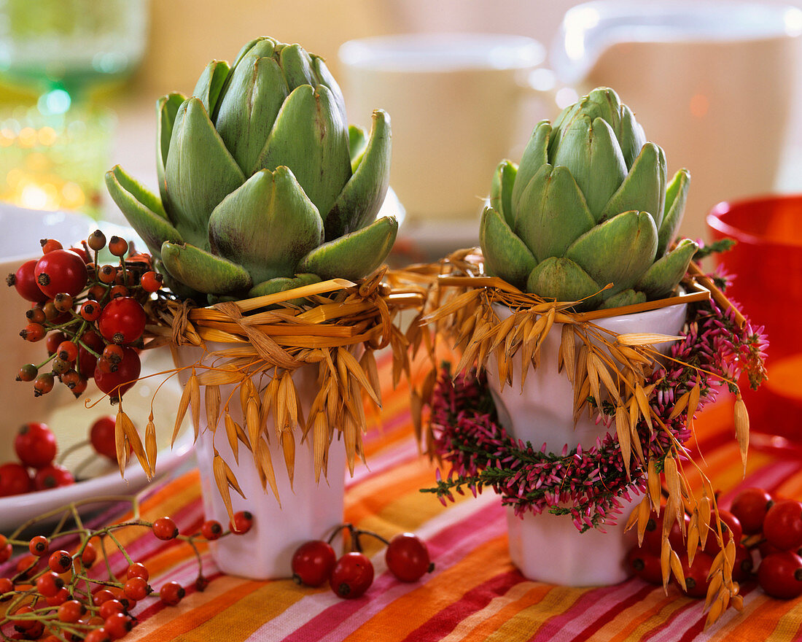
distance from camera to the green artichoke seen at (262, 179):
38.8 cm
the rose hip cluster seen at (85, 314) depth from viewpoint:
39.6 cm
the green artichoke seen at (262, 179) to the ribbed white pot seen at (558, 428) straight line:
12.0 cm
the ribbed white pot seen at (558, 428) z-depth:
41.8 cm
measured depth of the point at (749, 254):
50.7 cm
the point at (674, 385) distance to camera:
40.3 cm
